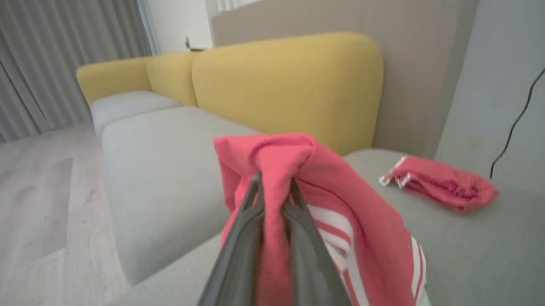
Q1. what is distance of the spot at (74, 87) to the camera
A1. 2501 millimetres

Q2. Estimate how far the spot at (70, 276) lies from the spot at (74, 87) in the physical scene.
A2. 2848 millimetres

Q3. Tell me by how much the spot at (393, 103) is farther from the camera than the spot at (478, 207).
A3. 416 millimetres

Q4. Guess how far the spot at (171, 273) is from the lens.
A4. 325 millimetres

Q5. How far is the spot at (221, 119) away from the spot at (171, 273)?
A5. 824 millimetres

